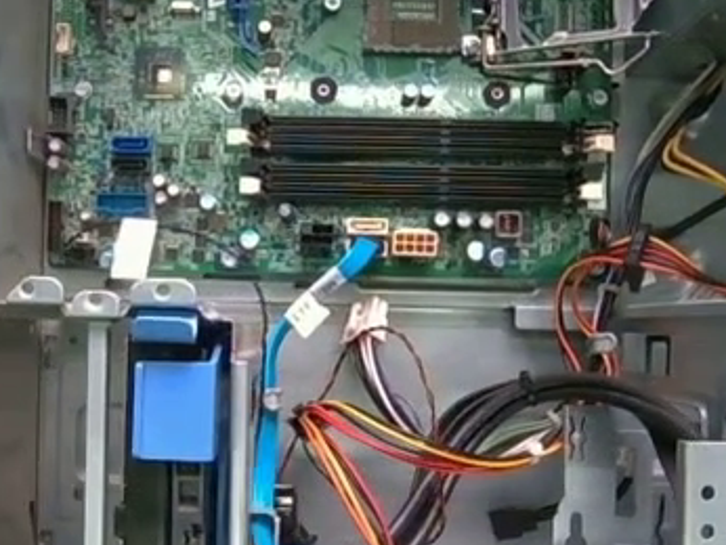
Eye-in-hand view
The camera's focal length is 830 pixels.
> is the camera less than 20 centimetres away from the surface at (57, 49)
No.
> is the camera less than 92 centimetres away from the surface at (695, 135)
Yes.
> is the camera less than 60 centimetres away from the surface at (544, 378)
Yes.
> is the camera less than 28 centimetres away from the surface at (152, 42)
No.
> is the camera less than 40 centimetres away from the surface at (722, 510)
Yes.
